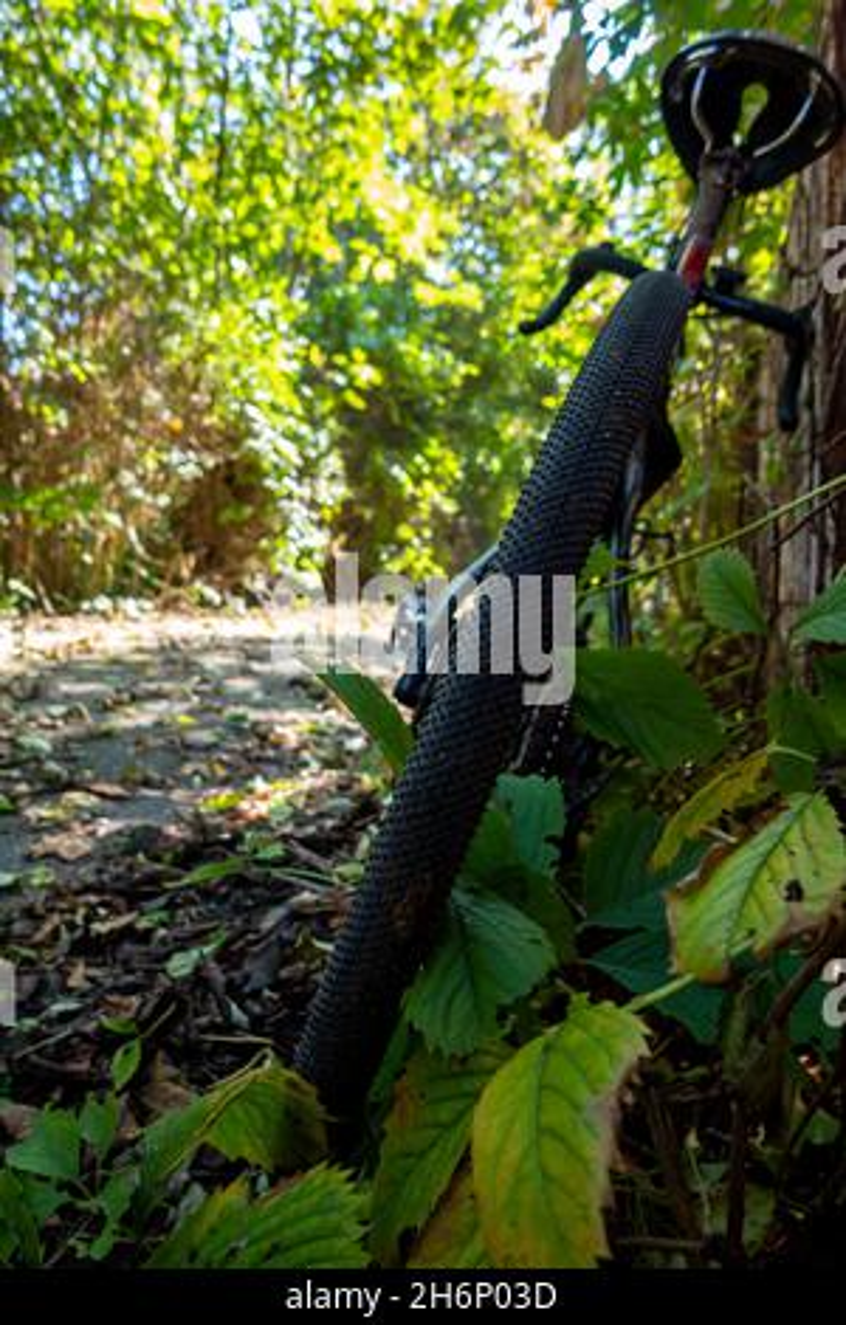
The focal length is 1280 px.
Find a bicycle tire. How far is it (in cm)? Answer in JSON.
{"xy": [483, 706], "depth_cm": 81.6}
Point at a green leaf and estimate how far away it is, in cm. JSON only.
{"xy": [554, 1140], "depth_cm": 60.1}
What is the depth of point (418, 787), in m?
0.817
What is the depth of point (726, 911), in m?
0.601
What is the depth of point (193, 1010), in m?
1.201
